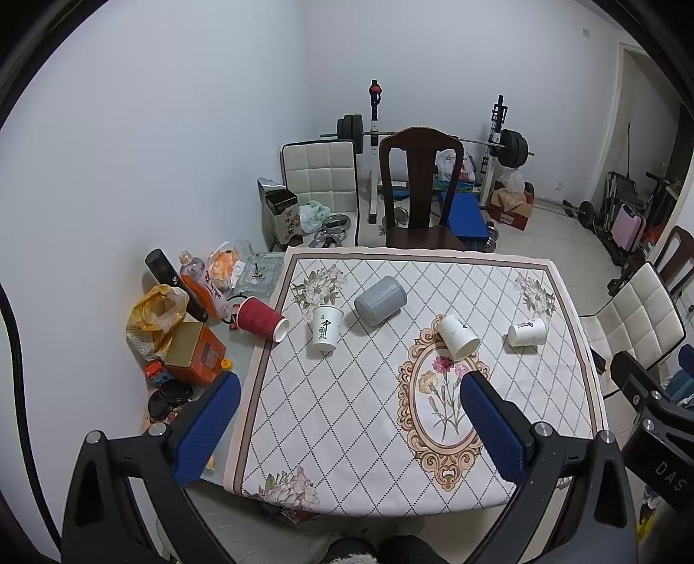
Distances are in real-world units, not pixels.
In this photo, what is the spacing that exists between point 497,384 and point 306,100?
2.042 metres

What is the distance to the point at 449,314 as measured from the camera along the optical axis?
635 mm

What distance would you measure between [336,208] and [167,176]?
1017 millimetres

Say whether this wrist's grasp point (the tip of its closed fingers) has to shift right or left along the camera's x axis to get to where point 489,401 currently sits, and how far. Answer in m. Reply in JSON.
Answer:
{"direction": "right", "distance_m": 0.057}

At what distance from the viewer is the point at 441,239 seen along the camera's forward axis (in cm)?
132.4

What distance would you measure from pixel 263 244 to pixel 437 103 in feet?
5.807

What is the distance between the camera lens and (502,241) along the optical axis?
6.126 feet

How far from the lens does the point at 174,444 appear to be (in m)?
0.065

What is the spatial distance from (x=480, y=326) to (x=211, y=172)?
93.3cm

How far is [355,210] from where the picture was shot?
1447mm

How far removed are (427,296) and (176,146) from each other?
32.00 inches

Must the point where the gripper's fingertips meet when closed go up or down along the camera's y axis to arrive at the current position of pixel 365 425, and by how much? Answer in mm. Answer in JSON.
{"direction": "down", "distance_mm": 227}

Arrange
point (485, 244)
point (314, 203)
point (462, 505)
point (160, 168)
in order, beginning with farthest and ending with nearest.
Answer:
point (485, 244), point (314, 203), point (160, 168), point (462, 505)

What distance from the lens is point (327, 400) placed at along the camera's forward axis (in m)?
0.524

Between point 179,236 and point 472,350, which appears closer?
point 472,350

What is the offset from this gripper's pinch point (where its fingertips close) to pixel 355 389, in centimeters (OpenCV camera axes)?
(1.5, 16.6, 40.5)

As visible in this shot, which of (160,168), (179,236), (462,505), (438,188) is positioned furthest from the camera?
(438,188)

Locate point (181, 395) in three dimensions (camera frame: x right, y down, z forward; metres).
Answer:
(-0.388, 0.235, 0.499)

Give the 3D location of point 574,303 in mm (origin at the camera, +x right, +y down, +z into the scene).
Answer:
(1663, 66, 1434)

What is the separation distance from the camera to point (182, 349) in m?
0.488

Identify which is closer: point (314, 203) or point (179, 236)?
point (179, 236)

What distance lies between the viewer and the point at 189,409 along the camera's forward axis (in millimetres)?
85

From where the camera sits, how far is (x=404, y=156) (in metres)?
2.080

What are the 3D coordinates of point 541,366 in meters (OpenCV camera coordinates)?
(0.476, 0.178, 0.514)

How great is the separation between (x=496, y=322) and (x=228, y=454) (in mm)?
705

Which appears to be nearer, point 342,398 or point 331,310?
point 342,398

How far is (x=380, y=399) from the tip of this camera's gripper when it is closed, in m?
0.434
